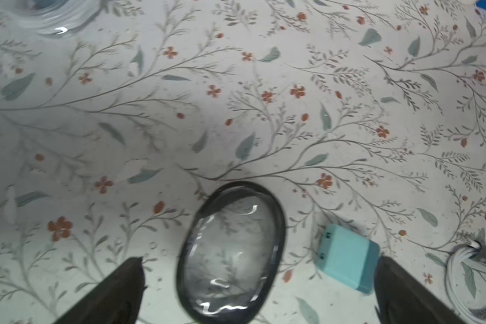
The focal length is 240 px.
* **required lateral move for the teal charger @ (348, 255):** right
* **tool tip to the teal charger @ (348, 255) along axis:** 0.078 meters
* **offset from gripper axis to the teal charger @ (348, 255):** right 0.071 meters / down 0.093 meters
